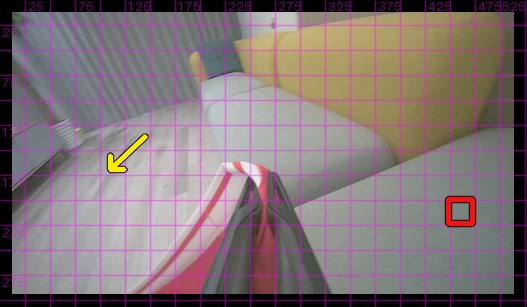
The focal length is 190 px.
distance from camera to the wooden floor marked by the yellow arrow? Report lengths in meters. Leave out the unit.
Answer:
1.68
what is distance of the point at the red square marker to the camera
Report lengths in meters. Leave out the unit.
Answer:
0.33
